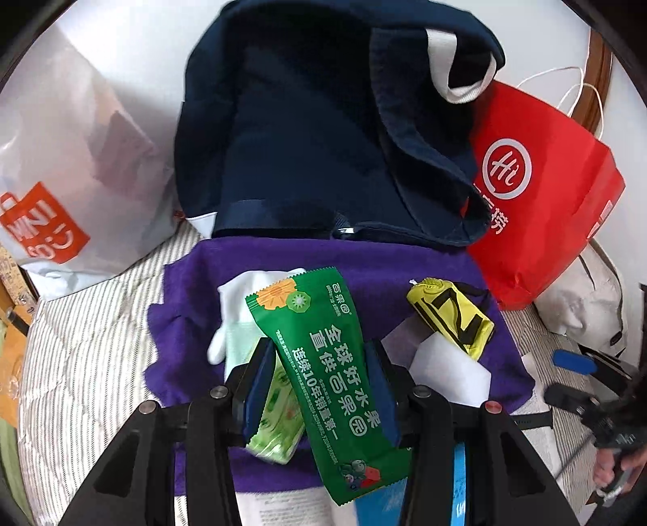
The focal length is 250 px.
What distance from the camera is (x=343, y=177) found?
0.275 m

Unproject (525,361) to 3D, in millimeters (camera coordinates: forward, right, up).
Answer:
(234, 274, -107)

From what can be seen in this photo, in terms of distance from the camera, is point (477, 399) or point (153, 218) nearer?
point (477, 399)

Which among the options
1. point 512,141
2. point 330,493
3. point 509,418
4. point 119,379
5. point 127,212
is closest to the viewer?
point 509,418

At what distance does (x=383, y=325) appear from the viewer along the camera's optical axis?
0.774 ft

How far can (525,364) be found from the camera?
23.1 centimetres

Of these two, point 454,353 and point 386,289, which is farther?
point 386,289

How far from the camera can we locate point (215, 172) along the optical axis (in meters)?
0.233

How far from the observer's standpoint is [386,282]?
268mm

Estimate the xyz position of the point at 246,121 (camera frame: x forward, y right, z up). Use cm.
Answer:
(22.4, -8.1, 17.6)

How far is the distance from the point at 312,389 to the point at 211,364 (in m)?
0.111

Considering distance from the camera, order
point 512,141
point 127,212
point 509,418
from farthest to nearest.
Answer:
point 512,141 → point 127,212 → point 509,418

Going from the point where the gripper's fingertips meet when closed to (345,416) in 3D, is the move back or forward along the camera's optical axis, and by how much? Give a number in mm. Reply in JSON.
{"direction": "back", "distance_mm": 29}

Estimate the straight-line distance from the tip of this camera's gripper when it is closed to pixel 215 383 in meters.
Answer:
0.100

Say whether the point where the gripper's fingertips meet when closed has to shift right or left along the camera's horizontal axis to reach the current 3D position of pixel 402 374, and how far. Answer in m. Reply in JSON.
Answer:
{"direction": "right", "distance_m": 0.032}

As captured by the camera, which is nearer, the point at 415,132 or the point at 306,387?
the point at 306,387

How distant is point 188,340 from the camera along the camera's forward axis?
163 millimetres

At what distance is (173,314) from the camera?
16.6 centimetres

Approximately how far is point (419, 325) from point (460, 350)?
0.054 m

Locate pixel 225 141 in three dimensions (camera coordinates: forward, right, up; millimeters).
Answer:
(229, -104, 154)

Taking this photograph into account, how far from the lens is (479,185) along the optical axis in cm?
27.8

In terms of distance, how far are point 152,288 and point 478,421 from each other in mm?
283

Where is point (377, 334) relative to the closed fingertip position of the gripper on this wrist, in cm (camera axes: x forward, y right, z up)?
(9.9, 5.5, -1.6)

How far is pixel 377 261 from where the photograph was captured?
0.265 m

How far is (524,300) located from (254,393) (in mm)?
365

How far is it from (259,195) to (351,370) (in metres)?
0.197

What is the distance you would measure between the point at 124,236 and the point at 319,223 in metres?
0.207
